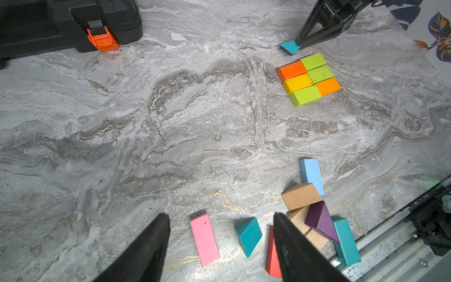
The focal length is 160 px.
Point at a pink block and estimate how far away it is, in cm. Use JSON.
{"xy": [201, 226], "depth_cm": 24.3}
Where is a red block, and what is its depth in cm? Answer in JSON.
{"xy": [273, 266], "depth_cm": 24.1}
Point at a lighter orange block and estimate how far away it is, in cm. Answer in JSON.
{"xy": [328, 86], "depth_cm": 34.7}
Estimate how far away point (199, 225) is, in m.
0.24
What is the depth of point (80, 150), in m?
0.26
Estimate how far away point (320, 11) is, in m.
0.30
